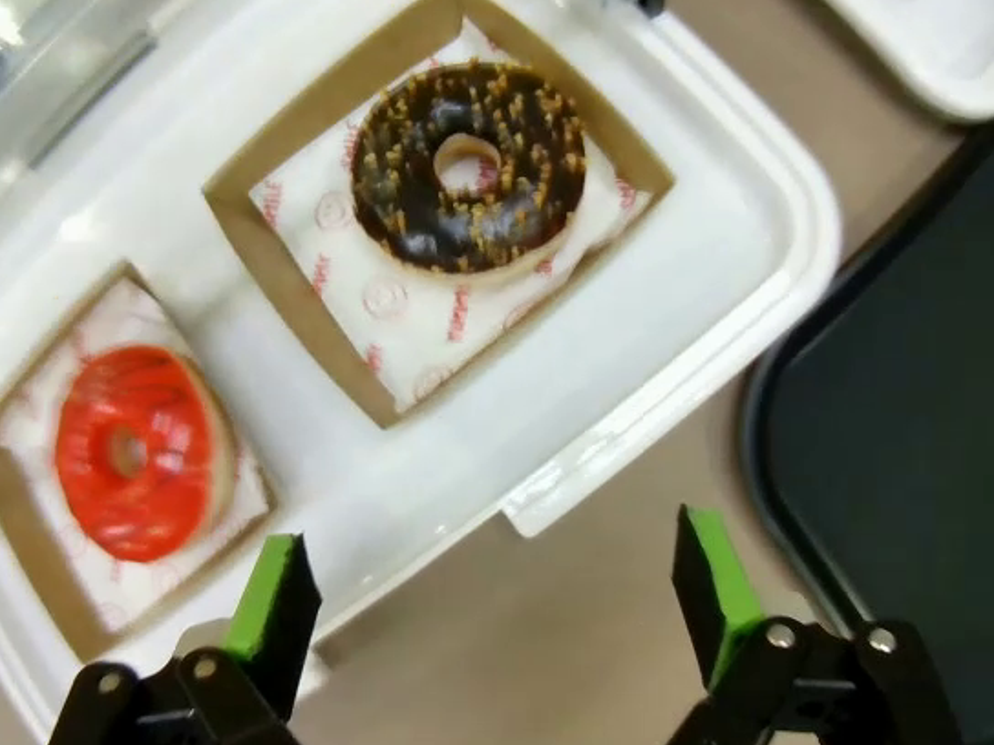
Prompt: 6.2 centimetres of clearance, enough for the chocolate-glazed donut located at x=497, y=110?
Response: Nope

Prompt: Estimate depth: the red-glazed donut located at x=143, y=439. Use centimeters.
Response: Approx. 25.1 centimetres

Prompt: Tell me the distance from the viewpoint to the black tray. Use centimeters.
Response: Approx. 23.3 centimetres

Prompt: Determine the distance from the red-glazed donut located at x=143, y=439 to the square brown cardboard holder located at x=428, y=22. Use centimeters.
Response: Approx. 21.2 centimetres

